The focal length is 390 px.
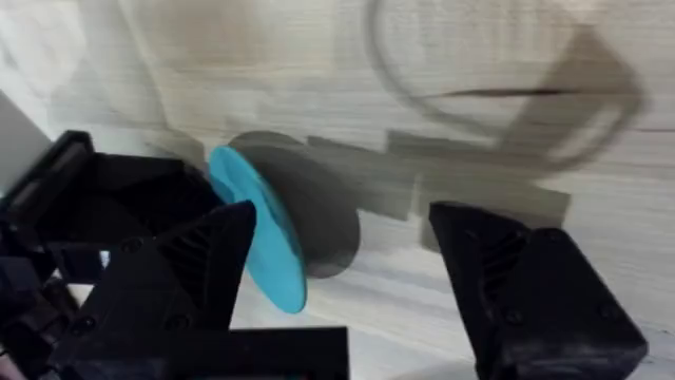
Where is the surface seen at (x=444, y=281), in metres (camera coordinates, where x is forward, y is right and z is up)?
(0.225, 0.059, -0.056)

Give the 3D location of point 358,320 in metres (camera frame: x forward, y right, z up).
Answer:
(0.278, 0.011, -0.098)

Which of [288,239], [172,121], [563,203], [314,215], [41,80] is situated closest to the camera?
[563,203]

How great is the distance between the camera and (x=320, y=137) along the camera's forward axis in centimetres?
21.8

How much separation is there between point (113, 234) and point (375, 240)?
150 millimetres

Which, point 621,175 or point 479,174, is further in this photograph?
point 479,174

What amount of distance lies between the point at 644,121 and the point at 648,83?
0.047ft

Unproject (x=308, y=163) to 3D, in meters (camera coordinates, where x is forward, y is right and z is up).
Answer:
(0.231, -0.020, 0.013)

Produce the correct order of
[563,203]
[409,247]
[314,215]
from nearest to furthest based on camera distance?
[563,203]
[409,247]
[314,215]

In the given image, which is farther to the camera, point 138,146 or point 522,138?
point 138,146

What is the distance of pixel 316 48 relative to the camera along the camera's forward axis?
193 mm

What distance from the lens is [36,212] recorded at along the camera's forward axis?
20.4 centimetres

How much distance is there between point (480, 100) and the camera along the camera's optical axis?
0.17 m

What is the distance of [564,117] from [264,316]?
0.28 m

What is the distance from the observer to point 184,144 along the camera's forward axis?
27.6 centimetres

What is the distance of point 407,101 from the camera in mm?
184

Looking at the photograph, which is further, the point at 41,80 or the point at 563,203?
the point at 41,80

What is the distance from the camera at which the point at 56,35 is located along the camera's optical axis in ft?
0.94

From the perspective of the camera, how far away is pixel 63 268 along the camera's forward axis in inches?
8.60

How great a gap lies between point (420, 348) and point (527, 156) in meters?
0.16

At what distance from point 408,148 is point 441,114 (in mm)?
25

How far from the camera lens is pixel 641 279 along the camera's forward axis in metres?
0.17

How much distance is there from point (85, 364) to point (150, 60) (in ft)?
0.68
